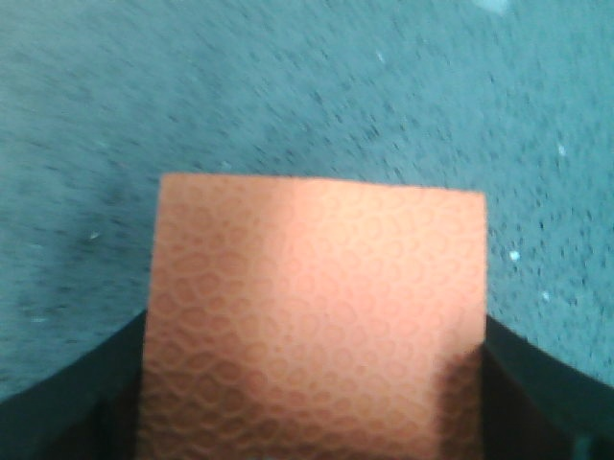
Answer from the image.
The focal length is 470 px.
The camera is separated from the orange block near (317, 307) by 8.4 cm.
The depth of pixel (22, 399) is 6.8 cm.
Of pixel (35, 70) and pixel (395, 251), the one with the larger depth is pixel (35, 70).
Checking pixel (303, 375) against pixel (288, 150), the one with less depth is pixel (303, 375).
